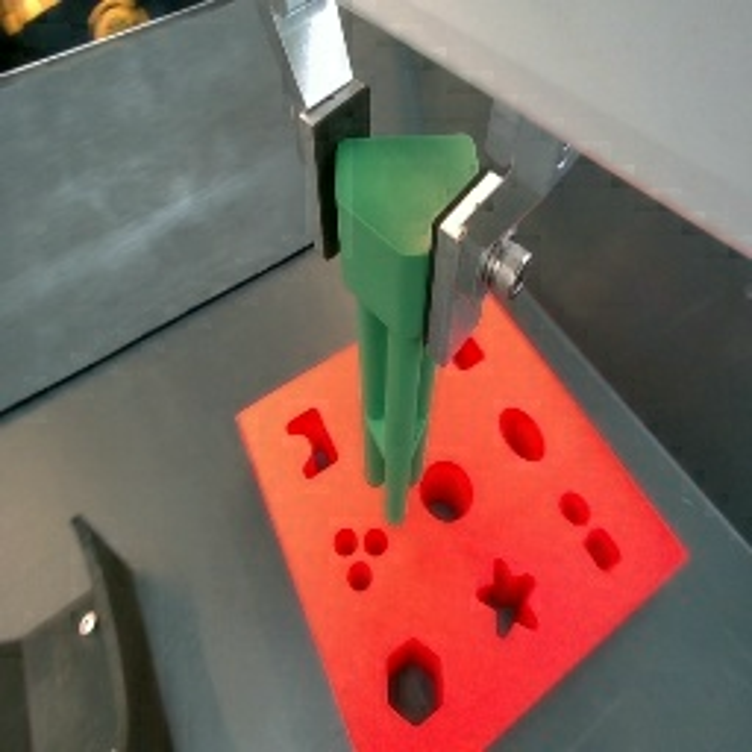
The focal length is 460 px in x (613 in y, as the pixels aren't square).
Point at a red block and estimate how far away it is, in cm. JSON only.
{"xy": [527, 541], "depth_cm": 30.0}
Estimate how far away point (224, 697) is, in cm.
30.7
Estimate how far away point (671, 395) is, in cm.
36.5
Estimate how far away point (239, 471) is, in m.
0.384
